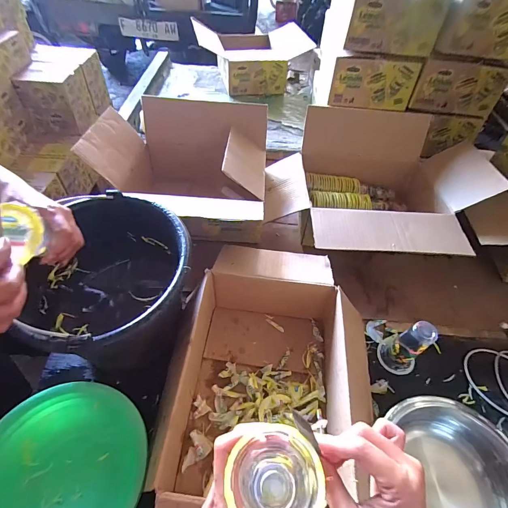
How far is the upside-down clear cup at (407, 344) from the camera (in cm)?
59.0
